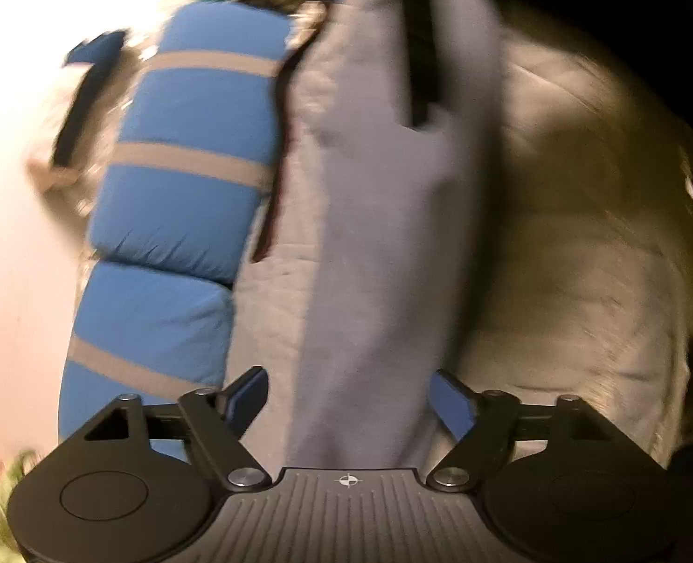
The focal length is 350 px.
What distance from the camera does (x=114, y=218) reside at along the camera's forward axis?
533 mm

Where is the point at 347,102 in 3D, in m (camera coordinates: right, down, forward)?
(0.001, -0.166, 0.293)

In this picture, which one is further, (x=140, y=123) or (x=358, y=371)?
(x=140, y=123)

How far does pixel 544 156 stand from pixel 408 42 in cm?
10.3

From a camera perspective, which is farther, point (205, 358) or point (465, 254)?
point (205, 358)

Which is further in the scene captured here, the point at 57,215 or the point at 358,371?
the point at 57,215

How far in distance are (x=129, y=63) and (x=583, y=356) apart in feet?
3.121

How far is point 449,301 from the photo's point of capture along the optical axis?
18.5 centimetres

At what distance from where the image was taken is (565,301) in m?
0.144

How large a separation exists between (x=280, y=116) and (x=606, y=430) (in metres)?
0.608

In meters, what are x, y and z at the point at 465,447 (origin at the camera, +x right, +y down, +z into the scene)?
(0.027, 0.037, 0.068)

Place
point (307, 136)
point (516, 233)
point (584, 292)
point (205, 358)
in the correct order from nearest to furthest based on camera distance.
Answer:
point (584, 292) → point (516, 233) → point (307, 136) → point (205, 358)

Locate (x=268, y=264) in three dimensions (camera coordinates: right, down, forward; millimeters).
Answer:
(-115, -26, 507)

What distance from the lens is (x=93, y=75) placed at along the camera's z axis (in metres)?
0.507

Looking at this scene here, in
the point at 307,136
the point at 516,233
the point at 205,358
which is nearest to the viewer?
the point at 516,233

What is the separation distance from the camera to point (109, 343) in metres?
0.523

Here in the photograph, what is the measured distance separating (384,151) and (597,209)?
0.157 meters

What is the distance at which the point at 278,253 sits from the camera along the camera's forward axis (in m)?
0.489

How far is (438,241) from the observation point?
7.59 inches

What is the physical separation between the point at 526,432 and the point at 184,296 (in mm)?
590

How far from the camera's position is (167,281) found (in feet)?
1.876

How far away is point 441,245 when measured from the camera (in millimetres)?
191

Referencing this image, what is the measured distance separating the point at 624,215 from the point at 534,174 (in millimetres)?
58
